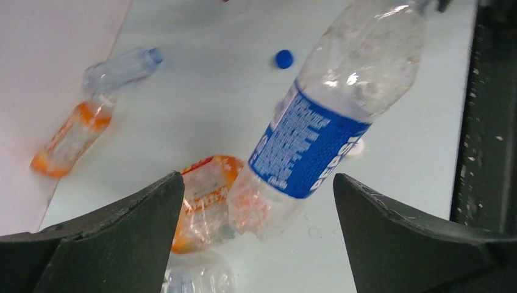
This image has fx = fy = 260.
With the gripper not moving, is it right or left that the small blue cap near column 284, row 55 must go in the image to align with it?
Left.
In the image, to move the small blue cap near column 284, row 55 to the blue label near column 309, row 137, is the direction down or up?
Down.
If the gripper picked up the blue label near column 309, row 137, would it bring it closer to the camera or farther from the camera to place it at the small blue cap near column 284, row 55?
Farther.
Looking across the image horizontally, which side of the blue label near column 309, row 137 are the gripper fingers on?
Left.
